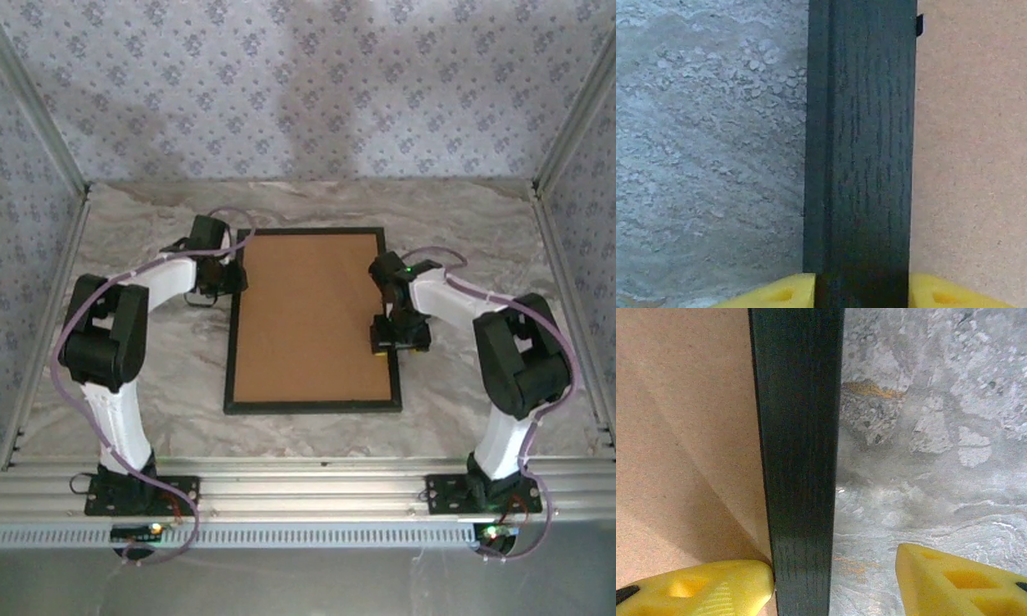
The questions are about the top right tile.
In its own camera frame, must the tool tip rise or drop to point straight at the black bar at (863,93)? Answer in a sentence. It's up.
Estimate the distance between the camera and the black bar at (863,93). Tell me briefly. Depth: 3 inches.
